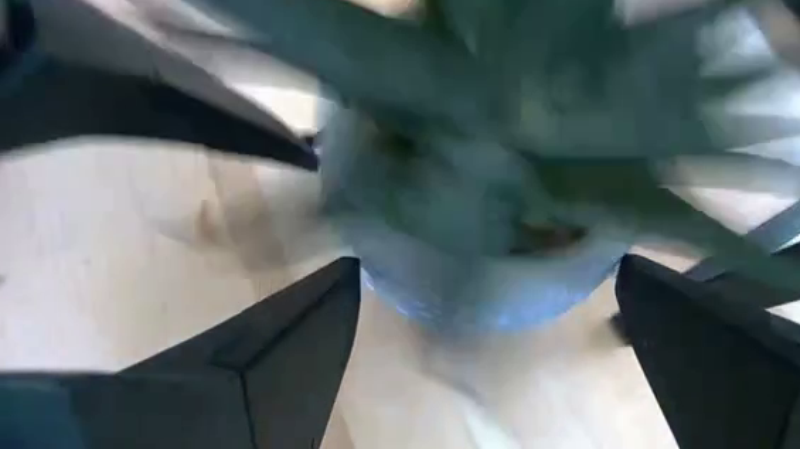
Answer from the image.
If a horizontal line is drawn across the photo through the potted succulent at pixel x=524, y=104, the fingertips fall below it.
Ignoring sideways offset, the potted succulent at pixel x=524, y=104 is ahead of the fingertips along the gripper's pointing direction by 1.6cm.
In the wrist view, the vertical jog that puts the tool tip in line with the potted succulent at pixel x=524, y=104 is 3.7cm up.
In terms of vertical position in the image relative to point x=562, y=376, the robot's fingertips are further up.
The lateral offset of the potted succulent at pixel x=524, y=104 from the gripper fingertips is 0.7cm right.
